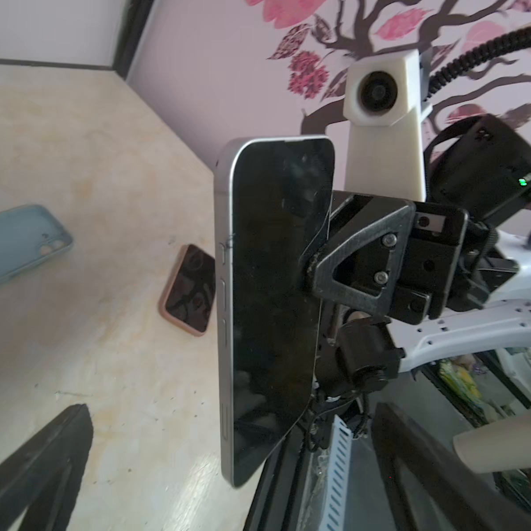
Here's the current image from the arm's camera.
Seen from the wrist camera, the phone seen at (274, 174) sits off the gripper axis vertically, at 6.5 cm up.
The TCP must translate sideways to align with the phone seen at (274, 174), by 1.6 cm to the right.
The remaining forward travel before the fingers are even with the phone seen at (274, 174) is 3.9 cm.
